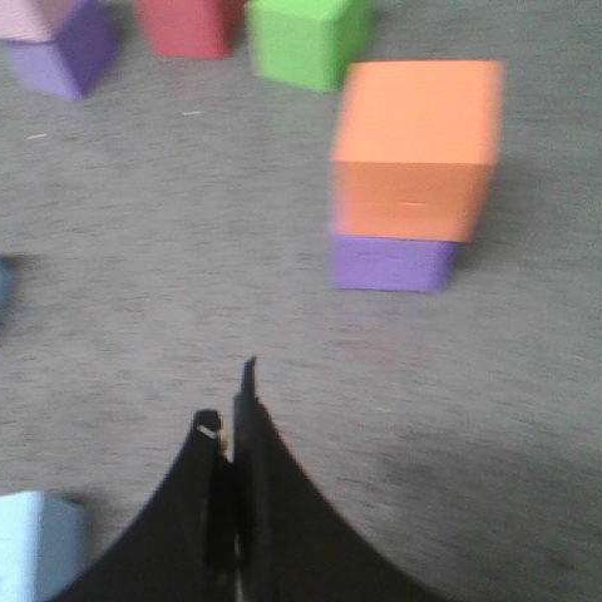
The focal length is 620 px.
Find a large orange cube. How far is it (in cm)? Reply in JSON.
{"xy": [418, 131], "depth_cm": 27.0}
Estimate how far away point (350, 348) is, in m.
0.359
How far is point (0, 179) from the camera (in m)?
0.477
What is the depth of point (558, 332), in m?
0.340
